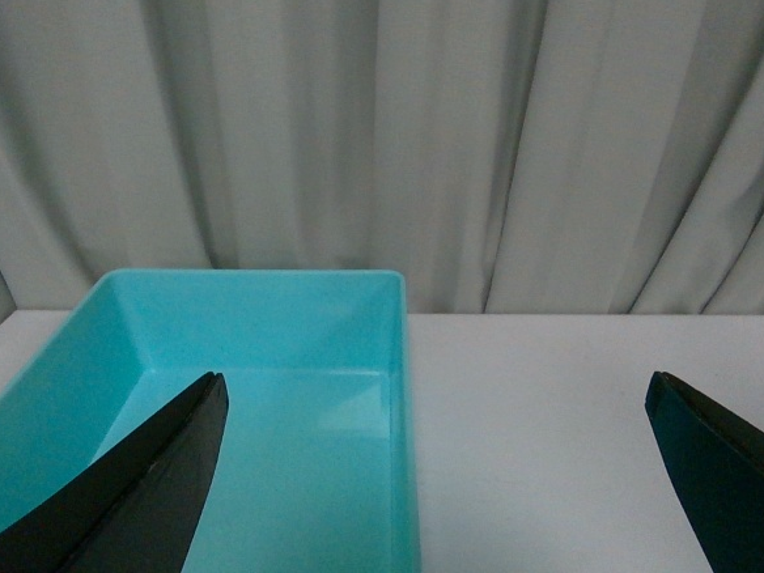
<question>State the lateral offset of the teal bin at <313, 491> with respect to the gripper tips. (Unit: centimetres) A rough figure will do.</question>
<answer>left by 6 cm</answer>
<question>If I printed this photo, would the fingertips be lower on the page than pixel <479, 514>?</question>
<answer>no</answer>
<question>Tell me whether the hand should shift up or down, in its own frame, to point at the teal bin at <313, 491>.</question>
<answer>down</answer>
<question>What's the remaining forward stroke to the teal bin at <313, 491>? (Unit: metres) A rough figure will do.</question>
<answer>~0.16 m</answer>
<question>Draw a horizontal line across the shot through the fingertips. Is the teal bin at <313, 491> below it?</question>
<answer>yes</answer>
